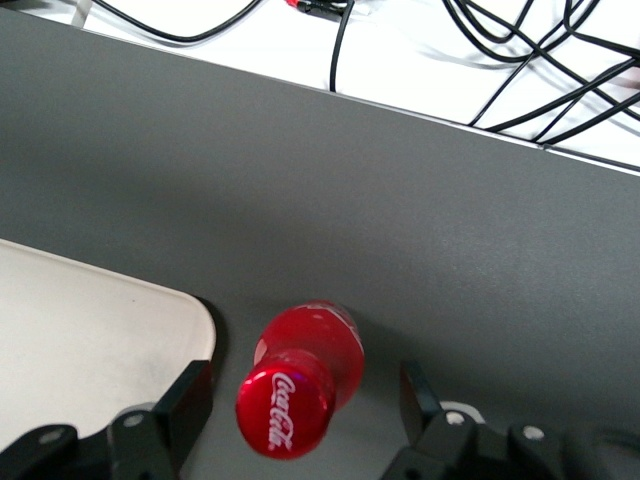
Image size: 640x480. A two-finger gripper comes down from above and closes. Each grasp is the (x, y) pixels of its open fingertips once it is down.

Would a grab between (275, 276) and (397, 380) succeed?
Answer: No

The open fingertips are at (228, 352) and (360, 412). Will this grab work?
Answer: Yes

